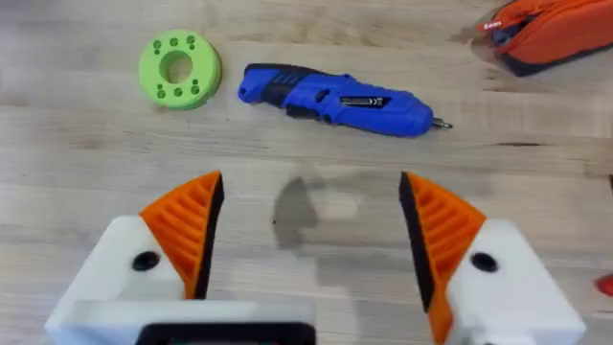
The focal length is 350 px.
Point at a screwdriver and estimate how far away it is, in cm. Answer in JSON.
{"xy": [334, 101], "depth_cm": 35.2}
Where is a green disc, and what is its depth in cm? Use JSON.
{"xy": [179, 66], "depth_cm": 40.4}
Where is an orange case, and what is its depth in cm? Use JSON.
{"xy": [555, 28], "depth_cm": 31.6}
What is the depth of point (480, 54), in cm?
39.1
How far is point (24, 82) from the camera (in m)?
0.414
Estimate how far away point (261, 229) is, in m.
0.388
